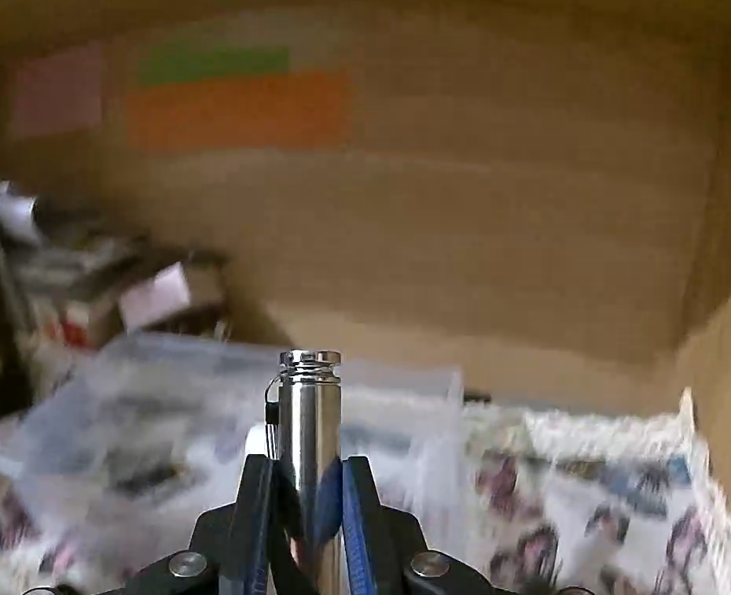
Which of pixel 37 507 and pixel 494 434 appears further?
pixel 494 434

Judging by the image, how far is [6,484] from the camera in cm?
26.7

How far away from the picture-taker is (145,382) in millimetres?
370

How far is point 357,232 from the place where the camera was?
41.3cm

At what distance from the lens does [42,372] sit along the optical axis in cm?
37.5

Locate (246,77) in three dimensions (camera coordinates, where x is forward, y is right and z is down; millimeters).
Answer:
(374, -95, -189)

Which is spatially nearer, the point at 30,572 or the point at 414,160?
the point at 30,572

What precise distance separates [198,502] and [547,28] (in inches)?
16.90

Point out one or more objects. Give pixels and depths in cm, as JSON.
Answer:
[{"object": "upright metal cylinder", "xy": [313, 463], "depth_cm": 11.0}]

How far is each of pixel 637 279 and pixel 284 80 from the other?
0.341 metres

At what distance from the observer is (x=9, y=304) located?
0.341 metres

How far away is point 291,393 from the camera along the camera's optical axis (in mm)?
115

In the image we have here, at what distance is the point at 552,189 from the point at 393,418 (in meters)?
0.225

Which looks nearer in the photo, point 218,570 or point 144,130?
point 218,570

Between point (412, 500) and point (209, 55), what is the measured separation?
38.9cm

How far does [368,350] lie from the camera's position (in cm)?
45.2

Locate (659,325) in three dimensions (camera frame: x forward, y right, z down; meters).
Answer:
(0.387, 0.272, 0.017)

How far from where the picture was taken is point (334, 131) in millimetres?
382
